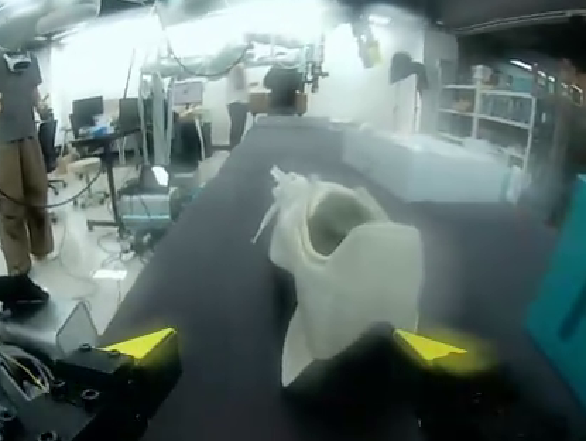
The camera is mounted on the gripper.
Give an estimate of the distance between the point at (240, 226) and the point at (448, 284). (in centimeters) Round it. Around 28 cm.
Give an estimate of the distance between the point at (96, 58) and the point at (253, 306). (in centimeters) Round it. Around 523 cm.
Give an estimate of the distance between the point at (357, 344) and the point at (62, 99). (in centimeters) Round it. Around 563 cm.
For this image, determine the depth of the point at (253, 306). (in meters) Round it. Around 0.26 m.
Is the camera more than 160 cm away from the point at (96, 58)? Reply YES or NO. YES.
